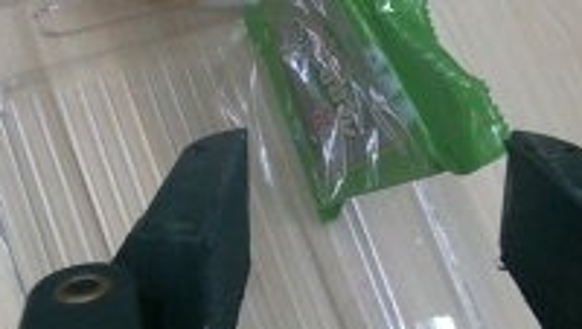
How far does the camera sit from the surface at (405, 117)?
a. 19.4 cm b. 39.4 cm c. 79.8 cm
a. 19.4 cm
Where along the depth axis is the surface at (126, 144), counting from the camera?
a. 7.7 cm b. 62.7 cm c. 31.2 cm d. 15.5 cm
c. 31.2 cm
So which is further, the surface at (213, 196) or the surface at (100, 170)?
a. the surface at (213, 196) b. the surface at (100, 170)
b. the surface at (100, 170)
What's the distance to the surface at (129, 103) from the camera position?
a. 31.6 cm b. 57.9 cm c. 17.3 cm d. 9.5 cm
a. 31.6 cm
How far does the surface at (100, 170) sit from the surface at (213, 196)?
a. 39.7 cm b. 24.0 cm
b. 24.0 cm
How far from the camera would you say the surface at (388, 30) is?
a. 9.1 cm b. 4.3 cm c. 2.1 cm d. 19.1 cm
d. 19.1 cm
